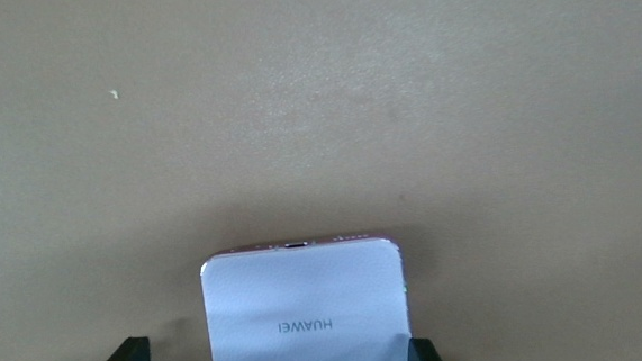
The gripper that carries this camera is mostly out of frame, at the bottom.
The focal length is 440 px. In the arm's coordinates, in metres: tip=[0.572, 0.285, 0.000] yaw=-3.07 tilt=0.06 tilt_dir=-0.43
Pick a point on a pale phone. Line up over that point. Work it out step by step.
Pale phone: pixel (309, 342)
Spot straight below the gripper: (279, 348)
Offset right in the picture ~ 0.011 m
Offset up in the picture ~ 0.005 m
Picture right, in the arm's axes = (cos(yaw), sin(yaw)) = (cos(-3.07), sin(-3.07)) = (-0.997, -0.072)
Picture up, in the arm's axes = (-sin(yaw), cos(yaw)) = (0.072, -0.997)
Move = offset right * picture right + offset up * picture up = 0.011 * (-0.997, -0.072) + 0.005 * (0.072, -0.997) = (-0.011, -0.006) m
New position = tip + move = (0.572, 0.285) + (-0.011, -0.006) = (0.561, 0.279) m
Length of the move = sqrt((-0.011)**2 + (-0.006)**2) = 0.013 m
Lined up before the move (within 0.02 m)? 0.013 < 0.02, so yes
